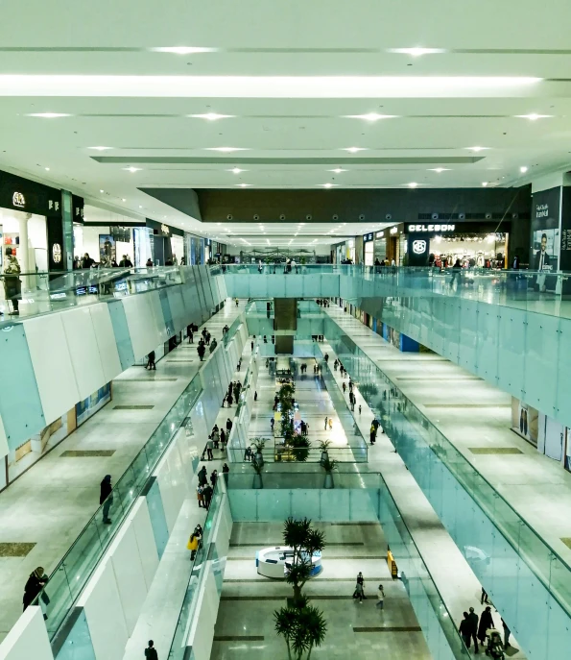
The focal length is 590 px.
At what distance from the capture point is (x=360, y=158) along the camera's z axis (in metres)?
16.6

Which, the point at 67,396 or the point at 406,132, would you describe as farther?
the point at 406,132

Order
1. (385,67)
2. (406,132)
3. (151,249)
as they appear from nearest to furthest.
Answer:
1. (385,67)
2. (406,132)
3. (151,249)

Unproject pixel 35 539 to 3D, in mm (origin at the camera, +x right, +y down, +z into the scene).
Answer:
(-4525, 3779, 10719)

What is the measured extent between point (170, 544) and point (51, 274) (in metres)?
11.0

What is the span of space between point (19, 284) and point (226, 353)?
59.2 feet

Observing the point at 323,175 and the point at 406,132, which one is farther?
the point at 323,175

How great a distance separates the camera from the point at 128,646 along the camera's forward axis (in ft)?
42.2

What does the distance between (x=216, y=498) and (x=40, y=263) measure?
10.3m

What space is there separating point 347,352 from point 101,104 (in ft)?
69.0

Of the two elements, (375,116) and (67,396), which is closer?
(67,396)

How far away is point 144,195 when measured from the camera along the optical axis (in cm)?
2361

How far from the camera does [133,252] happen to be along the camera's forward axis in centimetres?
3916

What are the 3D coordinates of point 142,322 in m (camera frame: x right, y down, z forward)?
(-3.55, -0.19, 14.73)

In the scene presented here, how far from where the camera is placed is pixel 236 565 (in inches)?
802

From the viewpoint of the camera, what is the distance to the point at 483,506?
1020 centimetres

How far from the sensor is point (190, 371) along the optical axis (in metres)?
26.4

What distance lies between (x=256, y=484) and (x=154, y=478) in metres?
7.66

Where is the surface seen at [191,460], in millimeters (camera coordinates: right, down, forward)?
(-2509, 3481, 15828)

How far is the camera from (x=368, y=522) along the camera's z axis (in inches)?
939

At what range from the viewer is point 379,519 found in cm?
1833

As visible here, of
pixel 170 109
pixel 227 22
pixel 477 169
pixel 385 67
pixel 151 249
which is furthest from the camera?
pixel 151 249

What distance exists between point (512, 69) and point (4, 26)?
6.62 meters
